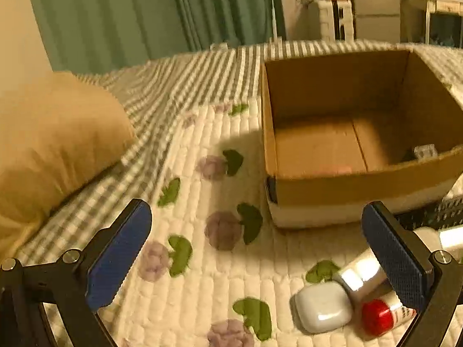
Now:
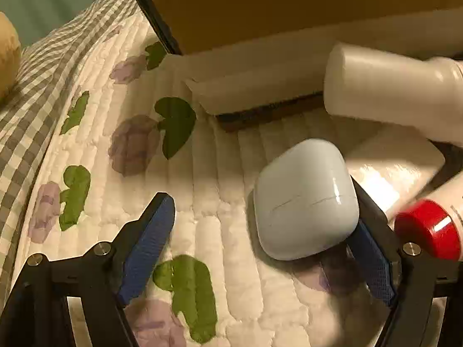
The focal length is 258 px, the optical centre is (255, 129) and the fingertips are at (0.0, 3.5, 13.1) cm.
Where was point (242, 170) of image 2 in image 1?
[287, 257]
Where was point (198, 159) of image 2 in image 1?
[263, 247]
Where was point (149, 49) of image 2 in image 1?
[226, 154]
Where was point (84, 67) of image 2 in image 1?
[169, 149]
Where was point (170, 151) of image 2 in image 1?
[248, 240]
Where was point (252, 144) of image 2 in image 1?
[294, 243]
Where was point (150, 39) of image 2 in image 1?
[224, 143]
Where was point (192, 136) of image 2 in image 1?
[260, 232]
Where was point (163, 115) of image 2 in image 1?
[242, 215]
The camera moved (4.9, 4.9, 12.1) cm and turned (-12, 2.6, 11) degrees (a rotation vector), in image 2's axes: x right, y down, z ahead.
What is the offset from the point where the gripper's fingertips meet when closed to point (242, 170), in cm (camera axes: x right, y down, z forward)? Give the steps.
Same point in image 1: (287, 257)
Lens distortion: too large to triangulate
Depth ≈ 13.7 cm
Right of the camera = (x - centre x) × depth / focal length = (242 - 255) × 13.7 / 258 = -0.7 cm
Down from the camera = (y - centre y) × depth / focal length = (170 - 129) × 13.7 / 258 = 2.2 cm
From the fingertips = (right, down, depth) - fingertips = (-0.7, 2.2, 13.7) - (0.0, 3.5, 13.1) = (-0.7, -1.3, 0.6) cm
Between the fingers? maybe
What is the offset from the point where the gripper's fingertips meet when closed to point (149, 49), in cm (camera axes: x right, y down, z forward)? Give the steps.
Same point in image 1: (226, 154)
Lens distortion: too large to triangulate
Depth ≈ 23.2 cm
Right of the camera ≈ -10.5 cm
Down from the camera ≈ -7.9 cm
From the fingertips = (right, down, depth) - fingertips = (-10.5, -7.9, 23.2) - (0.0, 3.5, 13.1) = (-10.5, -11.4, 10.1) cm
Between the fingers? no
